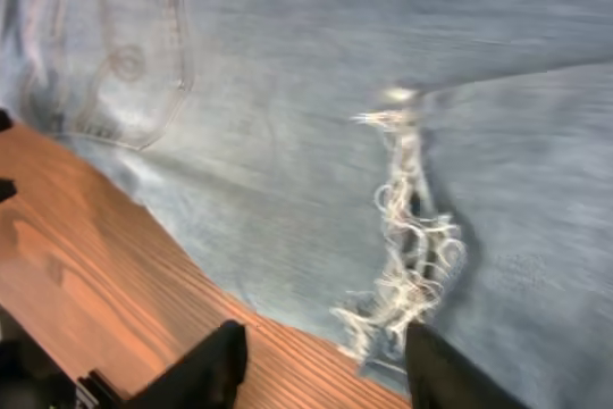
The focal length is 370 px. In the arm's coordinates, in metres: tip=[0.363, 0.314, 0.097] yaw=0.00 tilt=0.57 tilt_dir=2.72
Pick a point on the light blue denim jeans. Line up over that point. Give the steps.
Light blue denim jeans: at (201, 94)
Where the gripper would land: (422, 247)
Offset right in the image ≈ -0.147 m
Offset up in the image ≈ 0.073 m
Image right, in the arm's axes = (cos(yaw), sin(yaw)) = (cos(0.00), sin(0.00)) = (1.000, 0.000)
Image up, in the arm's axes = (-sin(yaw), cos(yaw)) = (0.000, 1.000)
Move = offset right × image right + offset up × image up = -0.147 × (1.000, 0.000) + 0.073 × (0.000, 1.000) = (-0.147, 0.073) m
Target = tip + move = (0.363, 0.314) + (-0.147, 0.073) = (0.216, 0.387) m
Length of the move = √((-0.147)² + 0.073²) = 0.164 m
Lined up to begin with (within 0.02 m)? 0.164 ≥ 0.02, so no
